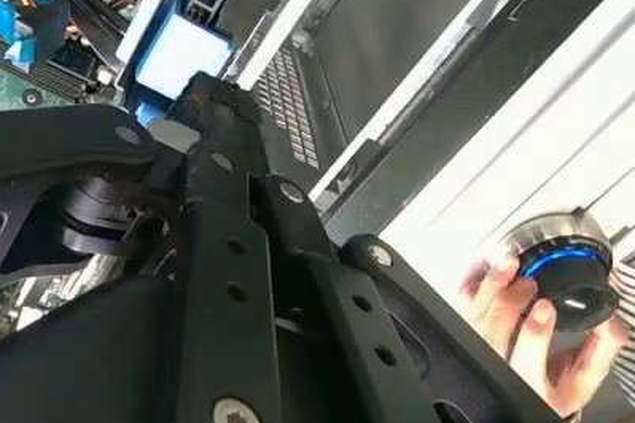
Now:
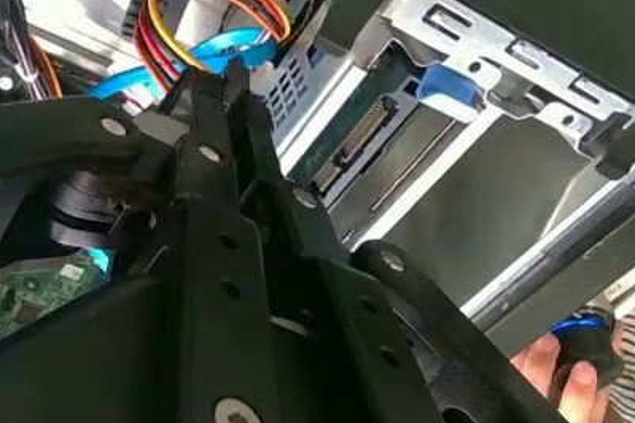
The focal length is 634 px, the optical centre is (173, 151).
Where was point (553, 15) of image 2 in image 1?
out of view
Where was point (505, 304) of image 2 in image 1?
[431, 93]
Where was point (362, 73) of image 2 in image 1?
out of view
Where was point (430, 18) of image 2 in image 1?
out of view
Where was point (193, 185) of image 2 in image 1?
on the gripper
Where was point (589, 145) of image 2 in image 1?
out of view
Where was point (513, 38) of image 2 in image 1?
out of view
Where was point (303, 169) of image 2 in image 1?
out of view
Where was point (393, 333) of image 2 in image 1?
on the gripper
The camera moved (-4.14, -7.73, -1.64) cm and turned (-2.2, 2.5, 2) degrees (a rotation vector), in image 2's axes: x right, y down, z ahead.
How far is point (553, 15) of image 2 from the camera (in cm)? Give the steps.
Same point in image 1: out of view, so can't triangulate
Depth by eye ~ 14.3 cm
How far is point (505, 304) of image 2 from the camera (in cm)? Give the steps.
Same point in image 1: (431, 93)
Lens distortion: small
Without the rotation = (431, 93) rotated by (2.2, -2.5, -2) degrees = (398, 61)
Shift in y = 61 - 304 = -243 px
Pixels from centre = 61 - 151 = -90 px
Depth = (focal length * move down - pixels from centre * move ahead) / shift = (634 * (-7.73) - (-90) * (-1.64)) / (-243) = (-4900.82 - 147.6) / (-243) = -5048.42 / (-243) = 20.8 cm
